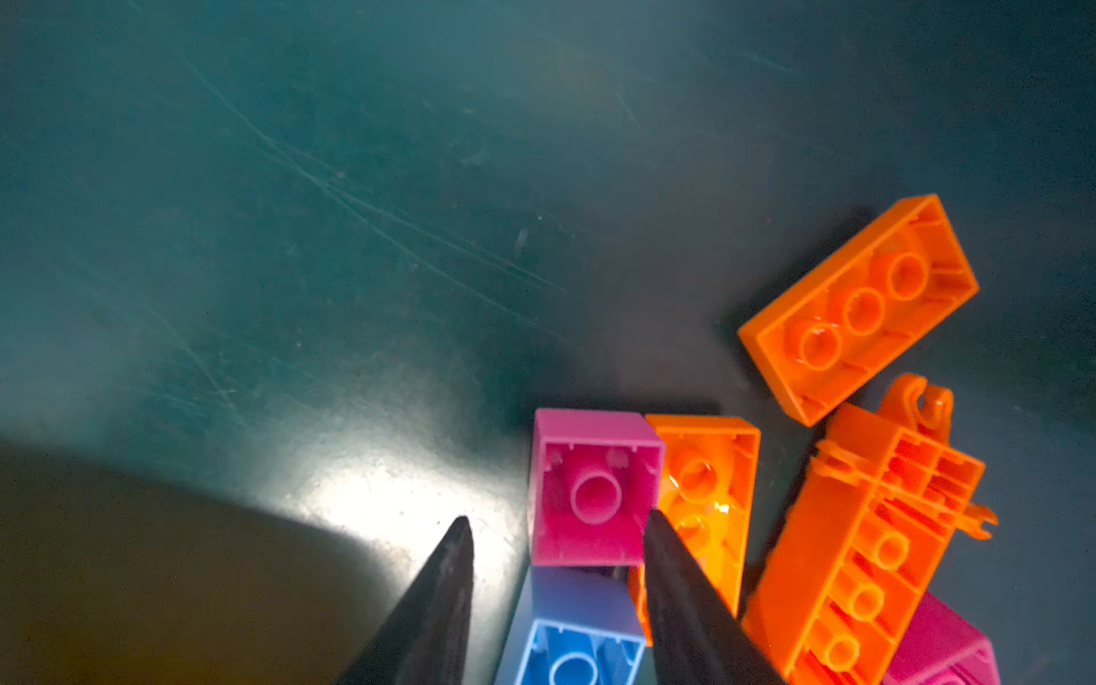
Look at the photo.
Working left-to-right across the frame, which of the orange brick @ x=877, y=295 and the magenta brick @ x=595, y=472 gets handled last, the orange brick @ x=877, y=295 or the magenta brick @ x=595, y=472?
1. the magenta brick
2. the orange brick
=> 2. the orange brick
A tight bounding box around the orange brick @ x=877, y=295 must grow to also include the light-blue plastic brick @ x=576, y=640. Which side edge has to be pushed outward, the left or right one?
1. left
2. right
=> 1. left
